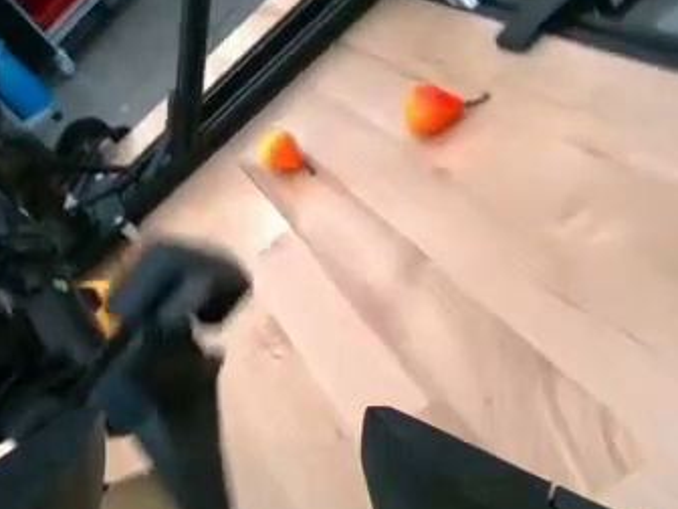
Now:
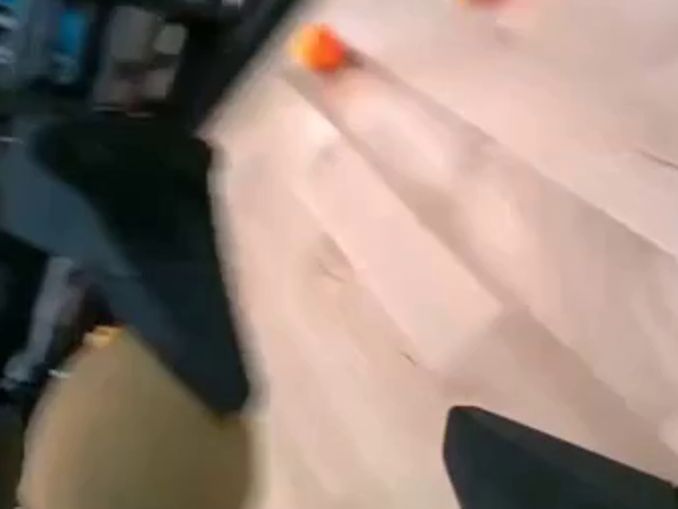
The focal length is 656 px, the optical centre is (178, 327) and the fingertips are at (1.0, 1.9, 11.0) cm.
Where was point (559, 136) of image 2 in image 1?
[482, 264]
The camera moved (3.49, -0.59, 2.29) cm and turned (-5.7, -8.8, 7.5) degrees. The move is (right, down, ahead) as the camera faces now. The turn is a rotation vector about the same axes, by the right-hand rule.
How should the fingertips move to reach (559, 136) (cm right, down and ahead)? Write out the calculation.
Match in image 1: (482, 264)
Lens distortion: small
Without the rotation = (482, 264) rotated by (5.7, 8.8, -7.5) degrees = (605, 138)
Parallax in x = 605 − 559 = 46 px
Pixels from centre = 605 − 178 = 427 px
Depth = (focal length × move right − pixels from centre × move ahead) ÷ parallax = (656 × 3.49 − 427 × 2.29) ÷ 46 = (2289.44 − 977.83) ÷ 46 = 1311.61 ÷ 46 = 28.5 cm
Right of the camera ≈ 16.8 cm
Down from the camera ≈ -8.4 cm
From the fingertips = (right, down, depth) − fingertips = (16.8, -8.4, 28.5) − (1.0, 1.9, 11.0) = (15.8, -10.3, 17.5) cm
Would closing now pinch that exact spot? no
